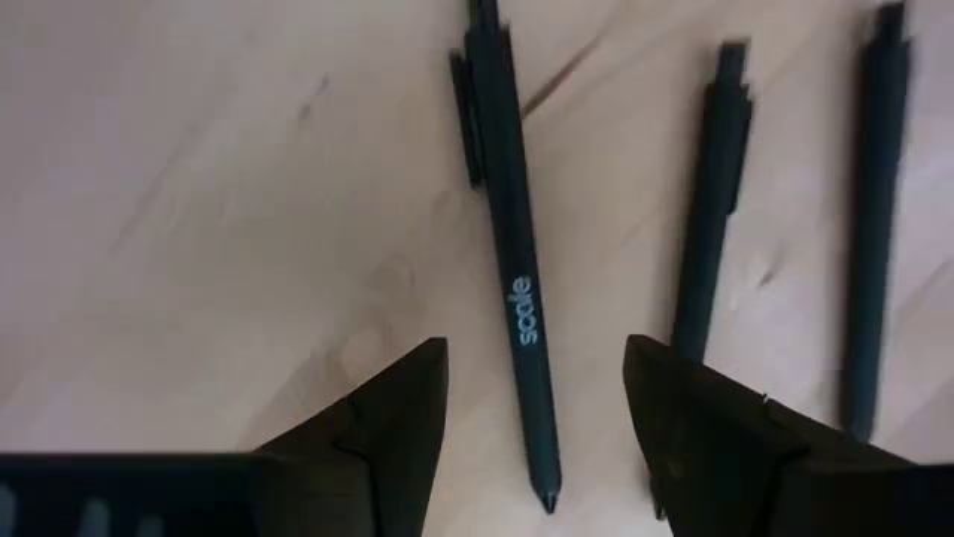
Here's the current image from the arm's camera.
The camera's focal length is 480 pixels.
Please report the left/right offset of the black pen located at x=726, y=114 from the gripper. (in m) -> right: 0.054
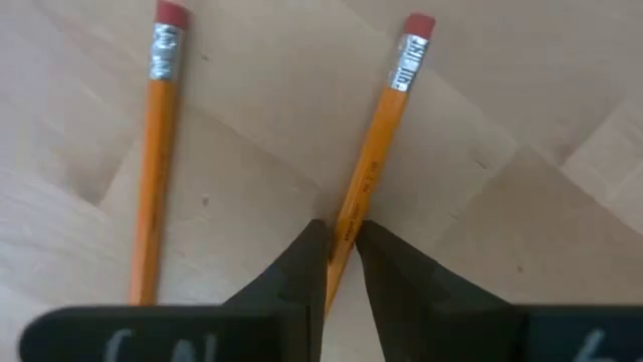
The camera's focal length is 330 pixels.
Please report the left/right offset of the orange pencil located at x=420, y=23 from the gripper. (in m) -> right: 0.013
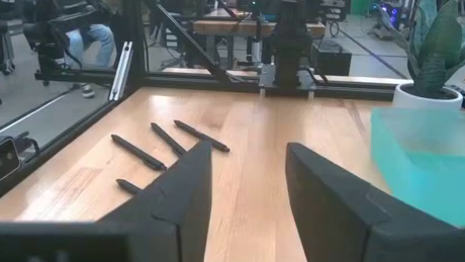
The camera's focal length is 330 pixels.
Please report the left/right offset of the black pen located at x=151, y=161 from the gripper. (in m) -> left: 0.098
